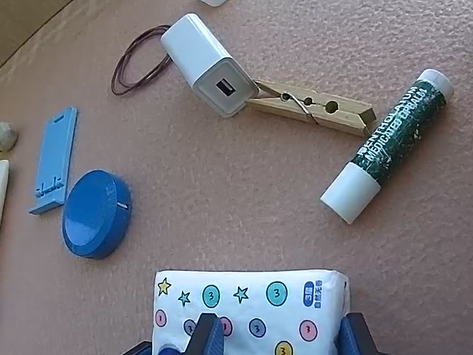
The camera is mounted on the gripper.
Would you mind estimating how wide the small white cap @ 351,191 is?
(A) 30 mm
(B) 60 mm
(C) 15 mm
(C) 15 mm
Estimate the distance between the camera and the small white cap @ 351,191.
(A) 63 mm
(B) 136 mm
(B) 136 mm
